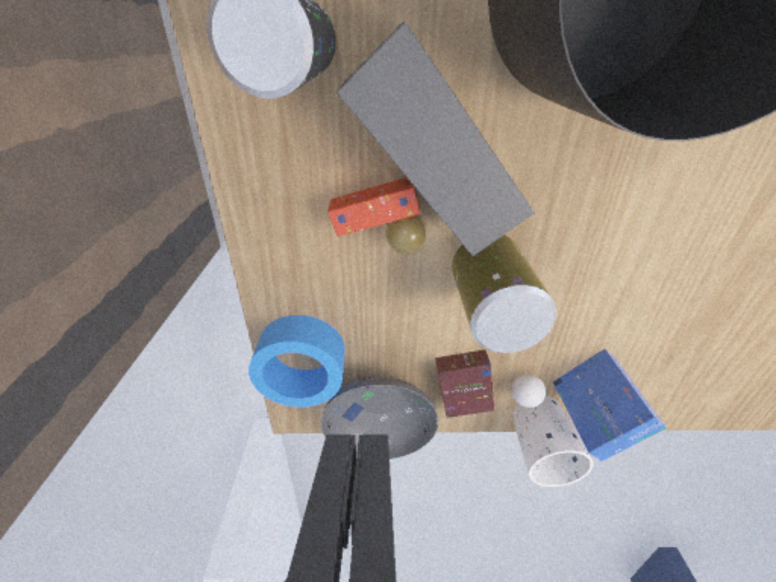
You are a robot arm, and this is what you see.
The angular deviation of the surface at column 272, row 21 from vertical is 90°.
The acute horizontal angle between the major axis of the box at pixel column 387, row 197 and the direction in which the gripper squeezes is 16°.
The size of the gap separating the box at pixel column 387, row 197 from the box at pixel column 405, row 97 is 0.6 cm.
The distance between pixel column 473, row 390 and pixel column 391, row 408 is 12.6 cm.
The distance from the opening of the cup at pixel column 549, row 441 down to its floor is 8.7 cm.
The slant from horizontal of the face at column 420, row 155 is 0°.
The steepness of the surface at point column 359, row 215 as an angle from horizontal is 0°.
